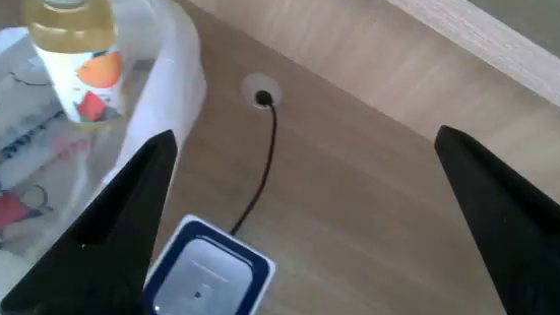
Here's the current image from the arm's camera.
Find the distance between the scanner and the camera. Reply in plain English. (Use 'unknown' if it's out of view.)
It's about 299 mm away.
